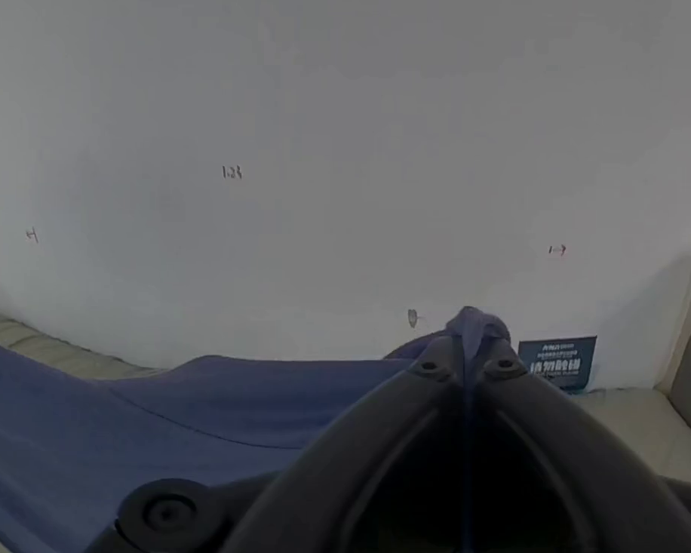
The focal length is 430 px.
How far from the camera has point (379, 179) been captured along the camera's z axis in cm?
73.3

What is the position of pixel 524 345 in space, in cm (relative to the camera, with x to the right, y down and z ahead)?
(36.6, 16.0, 85.6)

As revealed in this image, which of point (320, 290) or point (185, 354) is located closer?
point (320, 290)

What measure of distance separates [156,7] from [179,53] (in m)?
0.104

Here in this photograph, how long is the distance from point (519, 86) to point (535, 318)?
471 mm

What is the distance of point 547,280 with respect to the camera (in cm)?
77.5

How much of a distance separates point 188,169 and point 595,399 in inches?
38.18

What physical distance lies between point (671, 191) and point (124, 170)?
1102 mm

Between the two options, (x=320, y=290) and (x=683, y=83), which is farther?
(x=320, y=290)

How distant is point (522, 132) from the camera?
64.6 centimetres

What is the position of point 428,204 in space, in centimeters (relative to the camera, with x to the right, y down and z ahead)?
(14.5, -12.7, 73.9)

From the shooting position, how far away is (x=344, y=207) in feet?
2.524

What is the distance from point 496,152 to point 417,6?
28.3cm

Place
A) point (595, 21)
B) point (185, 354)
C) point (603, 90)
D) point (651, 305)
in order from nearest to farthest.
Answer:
point (595, 21) < point (603, 90) < point (651, 305) < point (185, 354)

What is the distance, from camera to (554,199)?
693mm

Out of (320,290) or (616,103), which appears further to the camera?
(320,290)

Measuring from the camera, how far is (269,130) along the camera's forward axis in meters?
0.727

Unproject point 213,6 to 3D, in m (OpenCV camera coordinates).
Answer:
(-0.262, -0.442, 0.640)

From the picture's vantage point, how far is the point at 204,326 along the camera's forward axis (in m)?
0.964

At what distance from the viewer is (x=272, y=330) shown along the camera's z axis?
0.931 metres

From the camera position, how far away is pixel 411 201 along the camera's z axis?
2.434 feet

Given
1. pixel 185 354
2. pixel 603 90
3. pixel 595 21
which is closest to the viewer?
pixel 595 21

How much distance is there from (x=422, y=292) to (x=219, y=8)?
2.107ft
